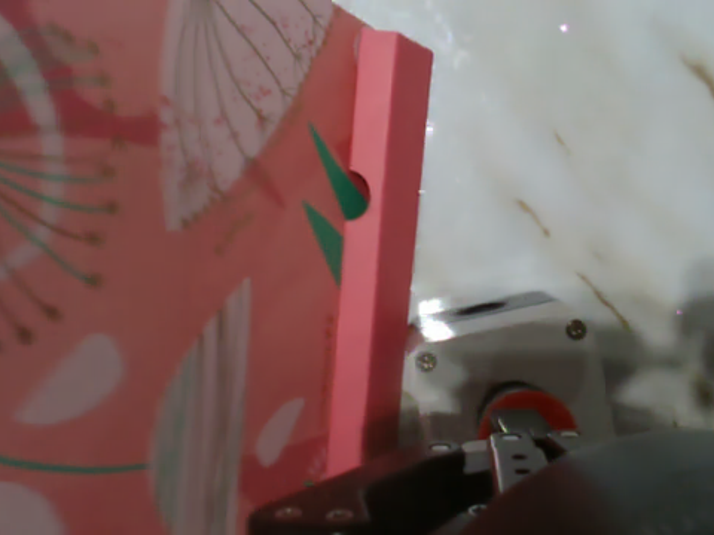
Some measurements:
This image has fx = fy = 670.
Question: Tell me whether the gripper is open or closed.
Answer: It's unclear from this view.

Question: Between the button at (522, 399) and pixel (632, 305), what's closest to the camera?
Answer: The button at (522, 399)

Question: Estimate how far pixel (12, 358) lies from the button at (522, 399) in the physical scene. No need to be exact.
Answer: Roughly 0.14 m

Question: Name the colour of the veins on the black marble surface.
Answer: The marble is whitish, with brown veins.

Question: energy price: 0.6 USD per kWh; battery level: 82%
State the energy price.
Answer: The energy price is 0.6 USD per kWh.

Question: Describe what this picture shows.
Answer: A pink patterned item with a folded pink edge lies on a pale marble-look surface, beside a metallic box with a round red part and dark gripper parts at the bottom.

